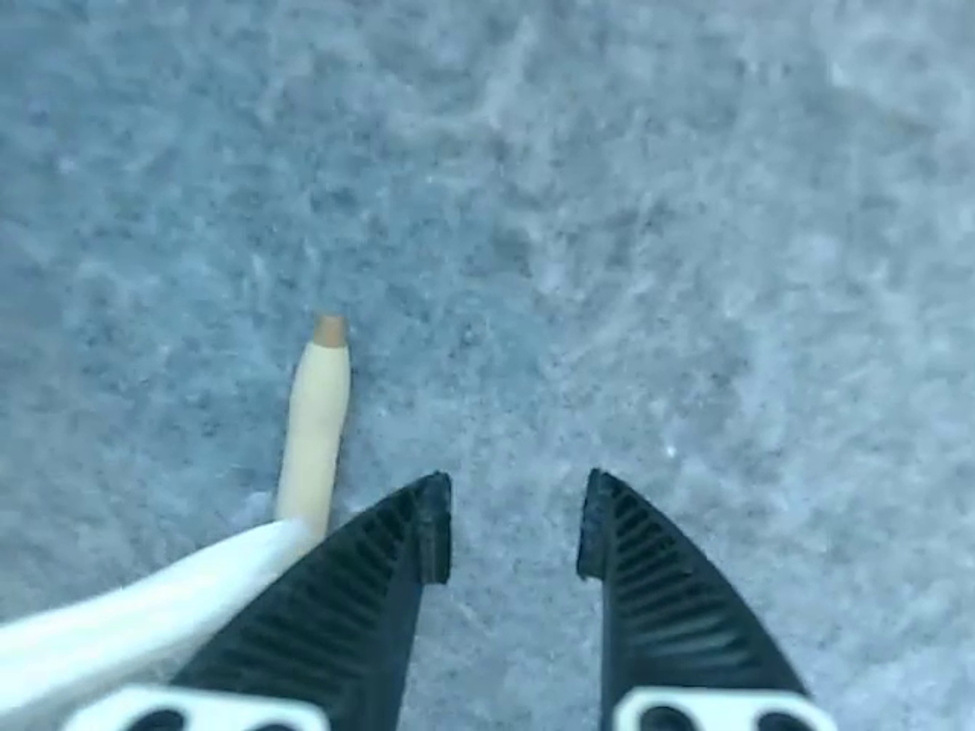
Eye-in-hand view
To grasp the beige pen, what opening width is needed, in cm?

1.0

